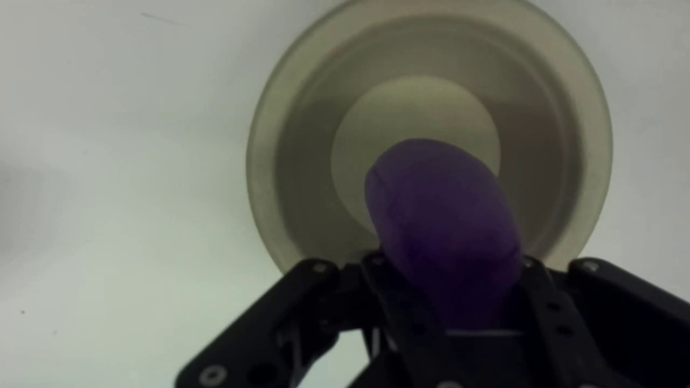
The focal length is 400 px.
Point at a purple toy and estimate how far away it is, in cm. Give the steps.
Pixel: (439, 200)
Edge pixels: (386, 151), (506, 293)
Span in the image = √((506 − 386)² + (293 − 151)²) = 186 px
Physical span ≈ 6.6 cm
Depth = focal length × physical span / span in the image = 400 × 6.6 / 186 = 14.2 cm
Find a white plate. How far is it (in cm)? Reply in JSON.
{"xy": [264, 162], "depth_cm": 17.5}
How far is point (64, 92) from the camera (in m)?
0.202
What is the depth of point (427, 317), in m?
0.093
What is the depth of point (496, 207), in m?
0.131
